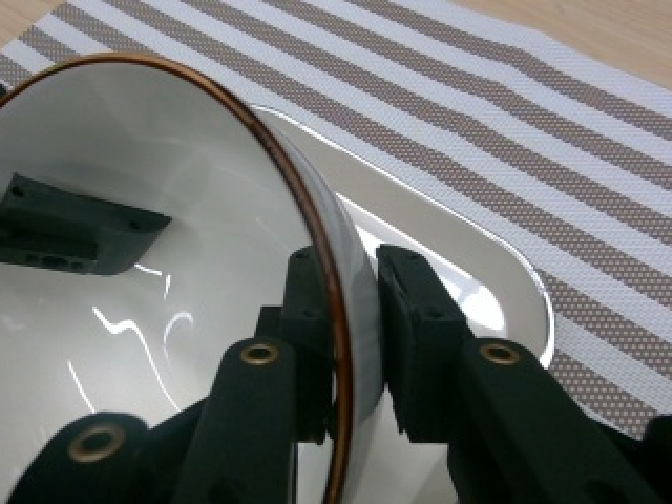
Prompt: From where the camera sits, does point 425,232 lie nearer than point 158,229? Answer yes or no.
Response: no

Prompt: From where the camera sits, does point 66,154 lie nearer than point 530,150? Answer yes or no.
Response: yes

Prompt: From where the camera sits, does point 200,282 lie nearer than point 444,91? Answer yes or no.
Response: yes

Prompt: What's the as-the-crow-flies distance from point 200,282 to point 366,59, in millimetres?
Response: That's roughly 137 millimetres.

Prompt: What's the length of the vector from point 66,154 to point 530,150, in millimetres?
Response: The distance is about 166 millimetres.

